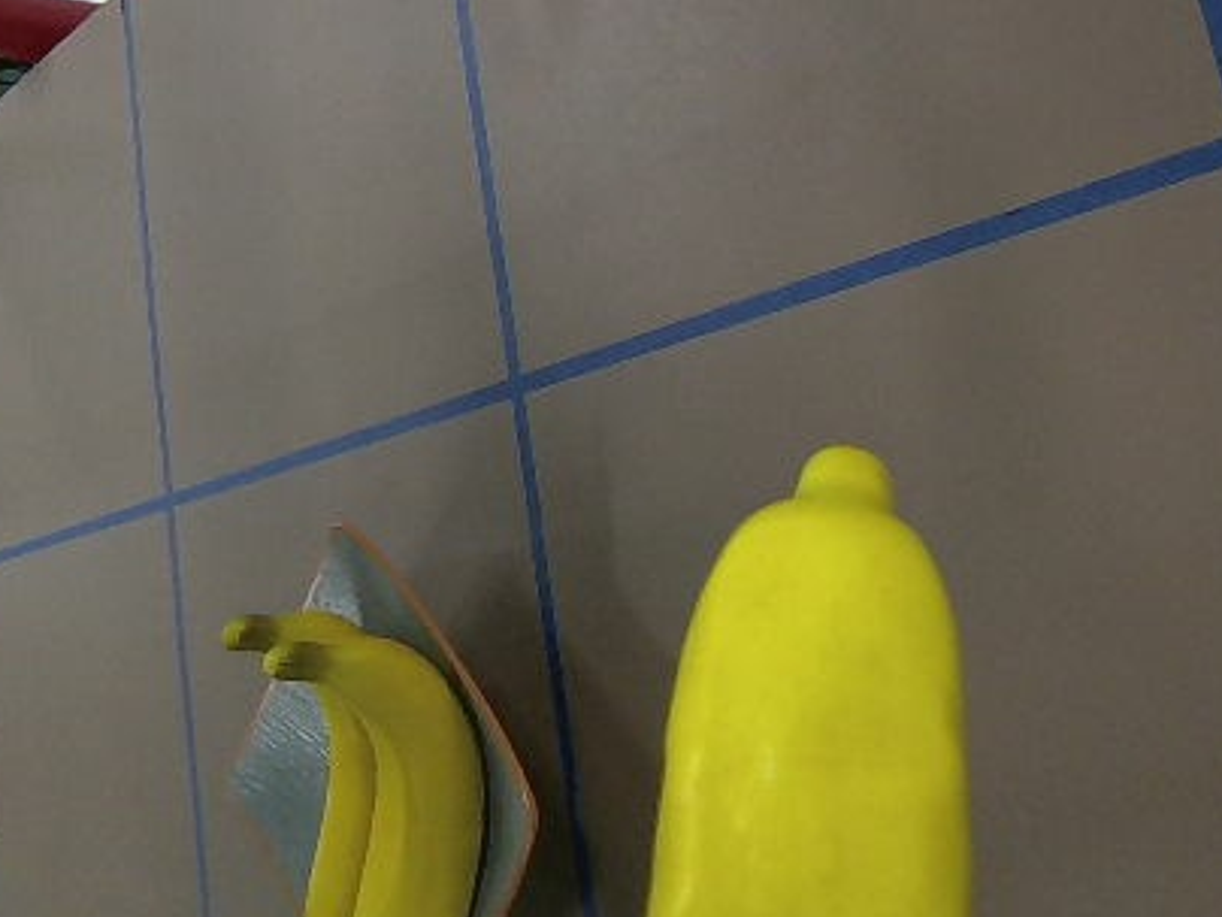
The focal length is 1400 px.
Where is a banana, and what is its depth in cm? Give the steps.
Position in the image: (812, 833)
Endpoints: (669, 730), (963, 730)
Size in the image = 963 - 669 = 294 px
True size ≈ 3.1 cm
Distance from the camera = focal length × true size / size in the image = 1400 × 3.1 / 294 = 14.8 cm
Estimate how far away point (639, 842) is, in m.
0.67
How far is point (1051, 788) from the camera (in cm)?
51.8
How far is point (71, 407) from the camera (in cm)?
113.6
